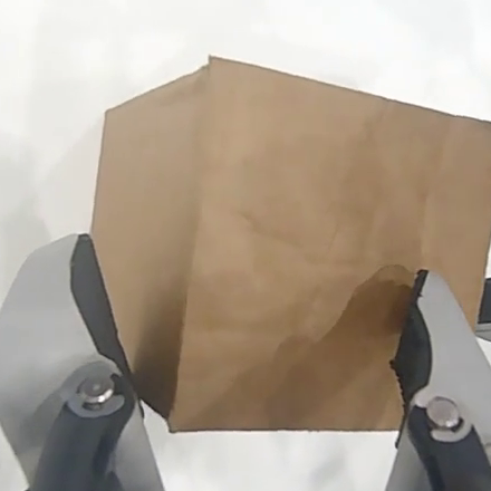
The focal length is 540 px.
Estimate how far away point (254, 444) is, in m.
0.231
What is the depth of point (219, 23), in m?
0.194
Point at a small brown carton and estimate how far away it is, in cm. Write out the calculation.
Position in the image: (305, 222)
Endpoints: (240, 429), (322, 83)
Span in pixels = √((322 − 240)² + (429 − 83)²) = 356 px
Real span ≈ 8.0 cm
Depth = focal length × real span / span in pixels = 540 × 8.0 / 356 = 12.1 cm
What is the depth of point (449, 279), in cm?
13.7
